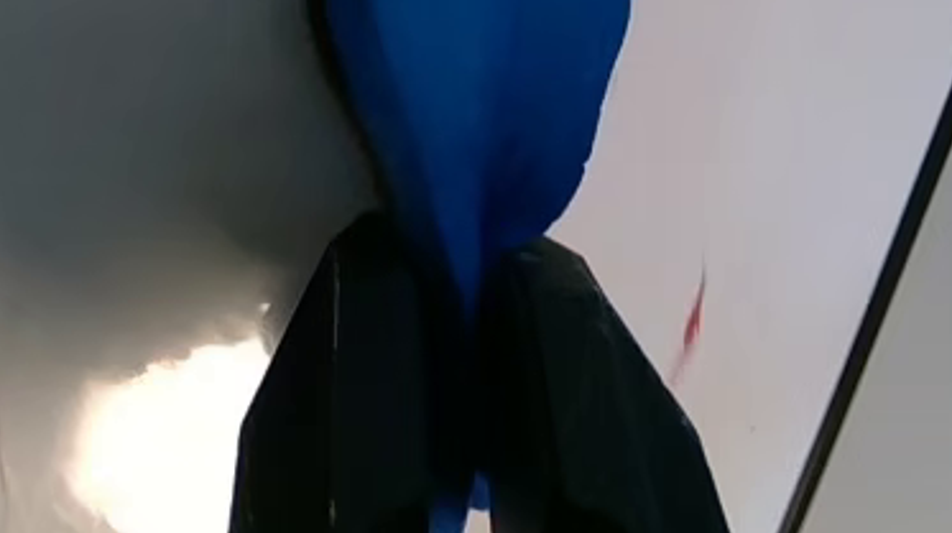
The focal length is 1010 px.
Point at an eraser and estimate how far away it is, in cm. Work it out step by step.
Pixel: (478, 93)
Edges: (363, 146), (627, 29)
Apparent size = √((627 - 363)² + (146 - 29)²) = 289 px
Real size ≈ 3.3 cm
Depth = focal length · real size / apparent size = 1010 · 3.3 / 289 = 11.5 cm
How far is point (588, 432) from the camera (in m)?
0.083
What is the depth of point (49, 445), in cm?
11.8
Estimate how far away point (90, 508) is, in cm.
12.4
